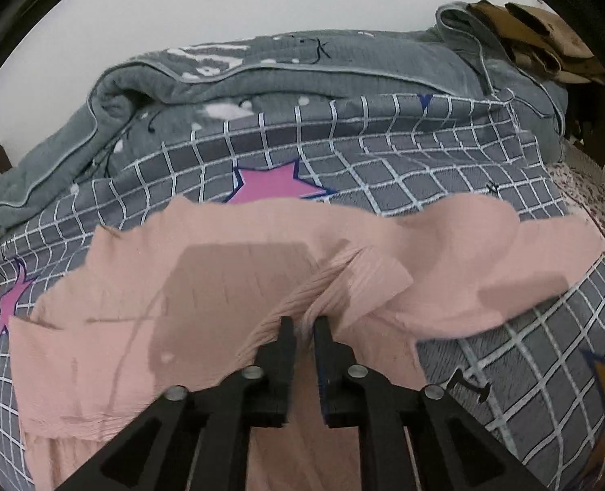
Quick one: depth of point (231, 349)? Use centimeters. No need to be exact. roughly 14cm
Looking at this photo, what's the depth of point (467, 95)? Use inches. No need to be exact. roughly 11in
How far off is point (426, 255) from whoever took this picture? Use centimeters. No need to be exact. roughly 16cm
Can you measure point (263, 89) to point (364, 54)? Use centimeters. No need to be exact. roughly 17cm
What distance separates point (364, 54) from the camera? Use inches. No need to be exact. roughly 12in
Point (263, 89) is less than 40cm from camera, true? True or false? true
